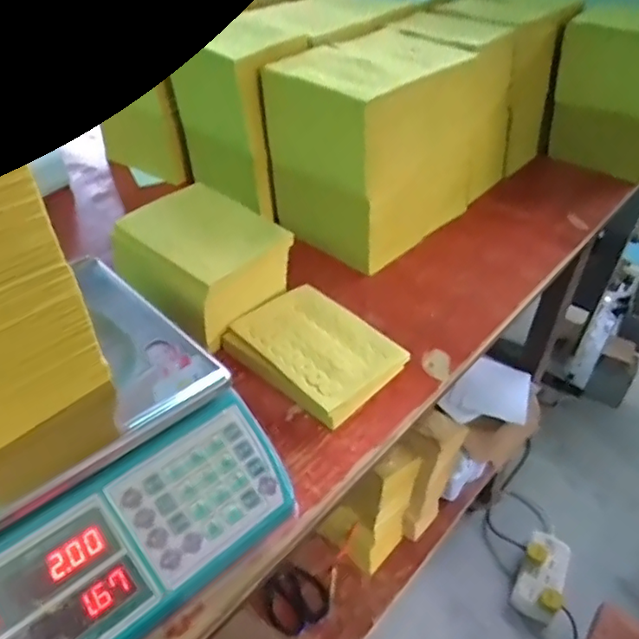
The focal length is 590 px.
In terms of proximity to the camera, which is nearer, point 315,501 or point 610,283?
point 315,501

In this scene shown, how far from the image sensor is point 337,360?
598 millimetres

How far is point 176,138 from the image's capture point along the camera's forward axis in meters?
0.872

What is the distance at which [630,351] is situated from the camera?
66.68 inches

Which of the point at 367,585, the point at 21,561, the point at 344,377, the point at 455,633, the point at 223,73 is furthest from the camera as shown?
the point at 455,633

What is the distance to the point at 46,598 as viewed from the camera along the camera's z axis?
1.260 feet

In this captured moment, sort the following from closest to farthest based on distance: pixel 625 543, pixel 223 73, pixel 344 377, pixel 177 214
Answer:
1. pixel 344 377
2. pixel 177 214
3. pixel 223 73
4. pixel 625 543

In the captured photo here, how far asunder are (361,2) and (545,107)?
32.2 cm

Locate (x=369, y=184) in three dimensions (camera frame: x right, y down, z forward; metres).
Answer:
(0.060, -0.163, 0.721)

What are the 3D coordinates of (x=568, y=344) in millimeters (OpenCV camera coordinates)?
(664, 66, 1579)

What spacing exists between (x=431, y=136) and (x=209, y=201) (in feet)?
0.951

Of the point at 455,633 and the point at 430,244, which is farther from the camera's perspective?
the point at 455,633

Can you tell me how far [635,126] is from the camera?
3.091 ft

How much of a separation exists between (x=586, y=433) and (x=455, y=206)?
3.851 ft

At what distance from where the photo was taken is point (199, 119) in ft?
2.658

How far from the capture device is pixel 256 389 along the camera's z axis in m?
0.612

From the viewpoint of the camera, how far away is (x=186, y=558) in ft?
1.404

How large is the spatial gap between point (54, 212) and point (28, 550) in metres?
0.636

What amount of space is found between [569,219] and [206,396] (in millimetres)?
613

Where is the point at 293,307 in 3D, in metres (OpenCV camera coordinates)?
(-0.028, -0.013, 0.654)

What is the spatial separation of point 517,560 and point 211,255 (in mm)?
1137

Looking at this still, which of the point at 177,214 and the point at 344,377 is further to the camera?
the point at 177,214

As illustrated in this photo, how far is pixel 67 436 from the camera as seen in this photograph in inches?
18.73
